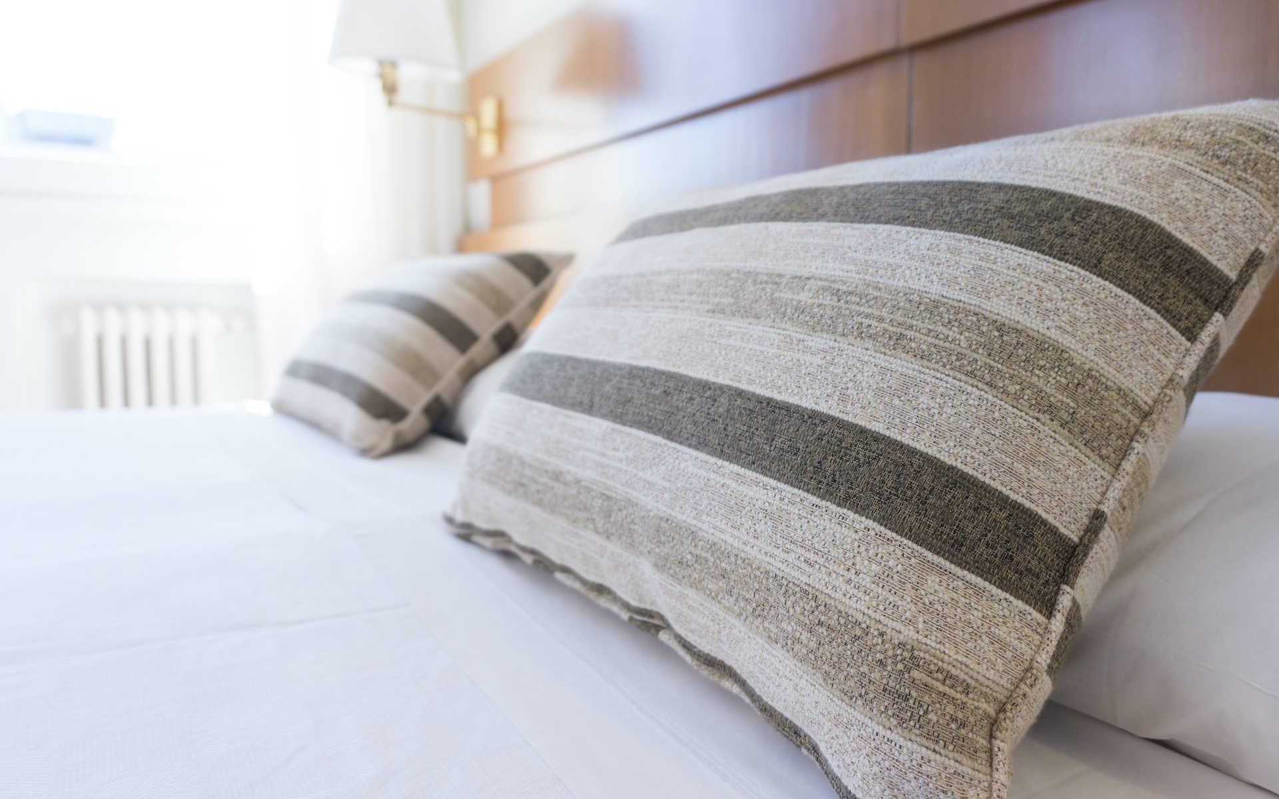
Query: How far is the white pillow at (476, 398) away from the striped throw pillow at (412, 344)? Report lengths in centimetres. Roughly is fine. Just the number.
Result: 13
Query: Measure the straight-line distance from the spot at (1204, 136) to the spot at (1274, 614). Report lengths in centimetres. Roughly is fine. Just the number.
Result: 35
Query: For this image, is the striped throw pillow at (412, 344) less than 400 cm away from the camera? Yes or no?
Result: Yes
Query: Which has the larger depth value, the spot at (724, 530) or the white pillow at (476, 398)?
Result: white pillow at (476, 398)
